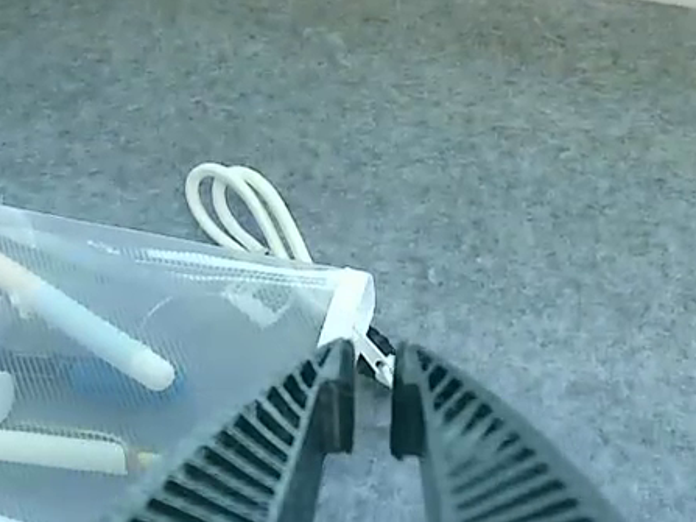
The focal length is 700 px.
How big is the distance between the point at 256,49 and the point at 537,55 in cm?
16.6

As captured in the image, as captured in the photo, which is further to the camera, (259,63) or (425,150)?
(259,63)

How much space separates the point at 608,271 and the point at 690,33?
0.667 ft

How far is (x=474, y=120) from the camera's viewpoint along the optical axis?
1.213 ft

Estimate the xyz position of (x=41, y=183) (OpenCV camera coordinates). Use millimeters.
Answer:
(-146, -38, 349)

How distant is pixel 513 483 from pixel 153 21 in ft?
1.320

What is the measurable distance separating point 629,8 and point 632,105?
94mm

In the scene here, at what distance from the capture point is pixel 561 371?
279 millimetres

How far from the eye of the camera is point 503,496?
0.090 metres

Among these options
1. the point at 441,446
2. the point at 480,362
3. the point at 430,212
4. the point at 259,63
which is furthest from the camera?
the point at 259,63

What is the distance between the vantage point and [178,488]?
94 millimetres

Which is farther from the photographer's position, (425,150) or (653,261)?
(425,150)

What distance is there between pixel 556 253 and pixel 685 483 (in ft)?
0.358

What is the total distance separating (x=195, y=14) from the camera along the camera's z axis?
43.2cm

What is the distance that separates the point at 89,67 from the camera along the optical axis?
1.321ft

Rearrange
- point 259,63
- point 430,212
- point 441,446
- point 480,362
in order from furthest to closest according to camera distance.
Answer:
point 259,63 → point 430,212 → point 480,362 → point 441,446

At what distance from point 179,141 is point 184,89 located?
0.134 feet

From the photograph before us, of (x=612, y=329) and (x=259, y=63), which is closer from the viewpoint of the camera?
(x=612, y=329)

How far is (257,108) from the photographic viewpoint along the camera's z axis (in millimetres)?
379

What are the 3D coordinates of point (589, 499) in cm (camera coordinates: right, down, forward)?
(3.0, 3.0, 8.7)

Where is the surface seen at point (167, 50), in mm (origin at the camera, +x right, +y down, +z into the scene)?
(-104, -121, 411)

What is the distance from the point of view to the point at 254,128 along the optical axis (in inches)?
14.55

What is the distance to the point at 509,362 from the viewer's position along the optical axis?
0.926ft
